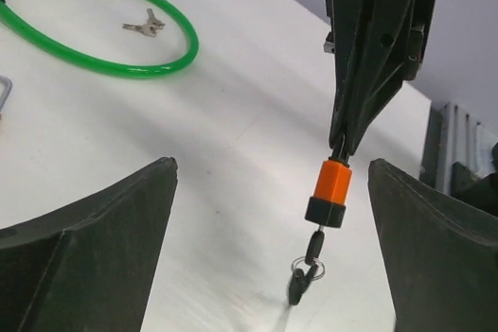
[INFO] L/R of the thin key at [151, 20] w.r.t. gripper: left
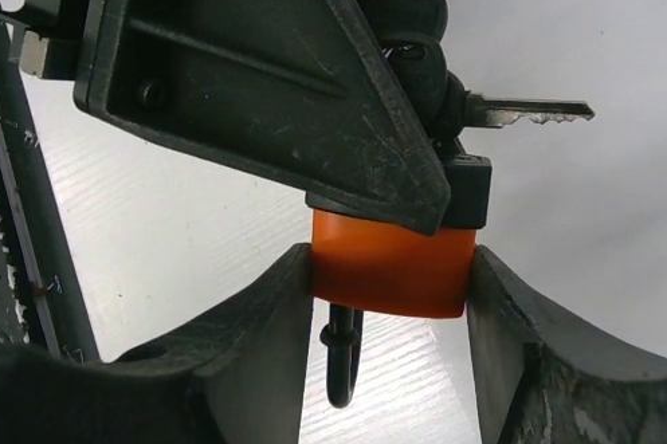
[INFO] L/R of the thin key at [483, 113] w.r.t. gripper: right
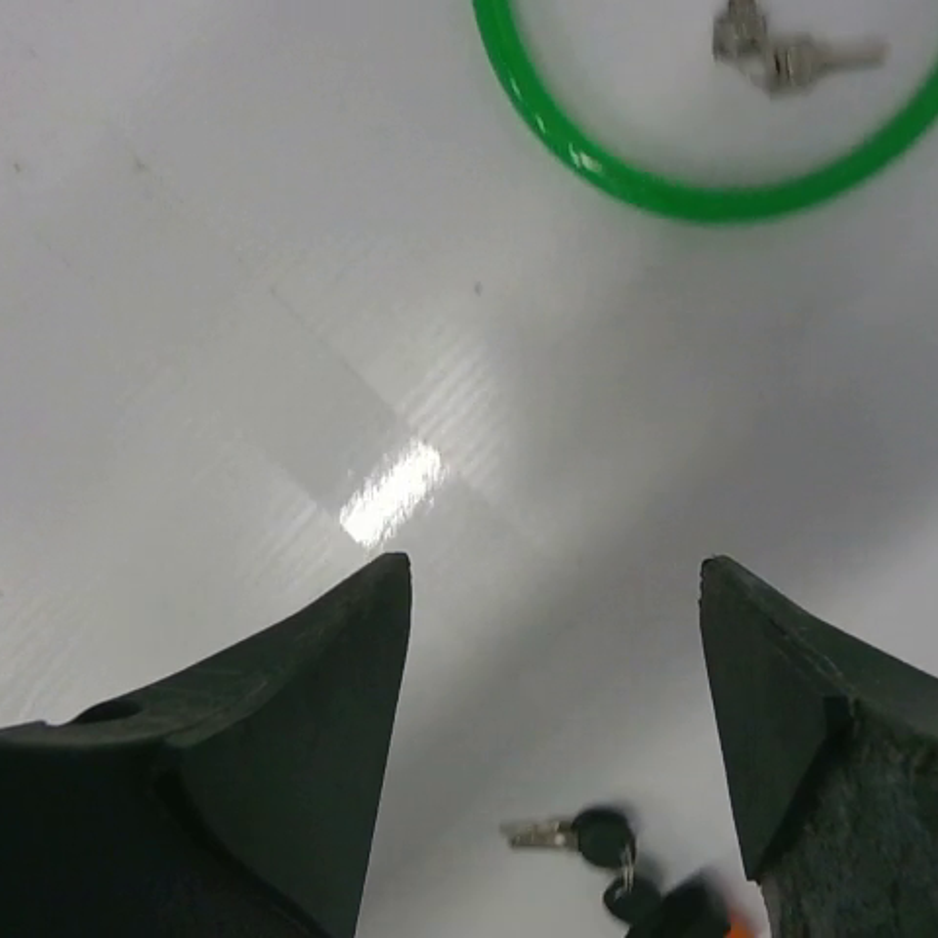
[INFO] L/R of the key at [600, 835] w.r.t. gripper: right
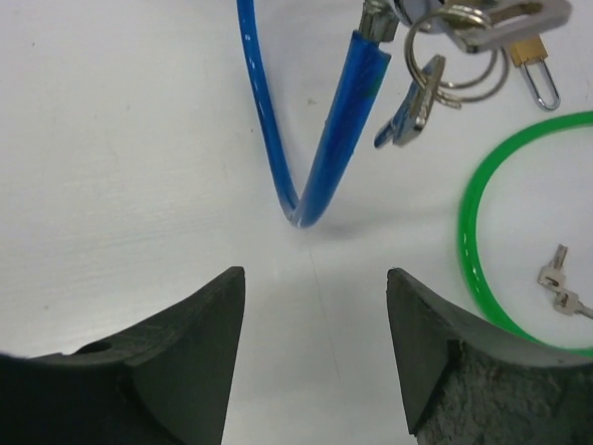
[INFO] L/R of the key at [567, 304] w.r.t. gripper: right
